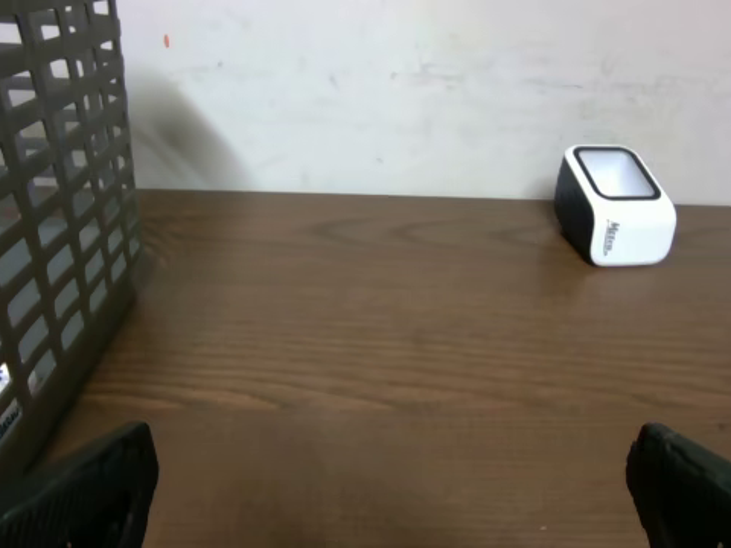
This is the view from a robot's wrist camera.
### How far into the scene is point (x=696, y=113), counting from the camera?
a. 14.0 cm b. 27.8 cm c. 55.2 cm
c

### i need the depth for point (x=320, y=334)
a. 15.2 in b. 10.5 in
a

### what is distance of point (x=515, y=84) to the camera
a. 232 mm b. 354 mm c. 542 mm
c

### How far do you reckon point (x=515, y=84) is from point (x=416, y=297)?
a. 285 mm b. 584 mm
a

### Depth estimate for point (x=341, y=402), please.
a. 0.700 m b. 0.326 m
b

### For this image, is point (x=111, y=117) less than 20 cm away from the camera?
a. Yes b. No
b

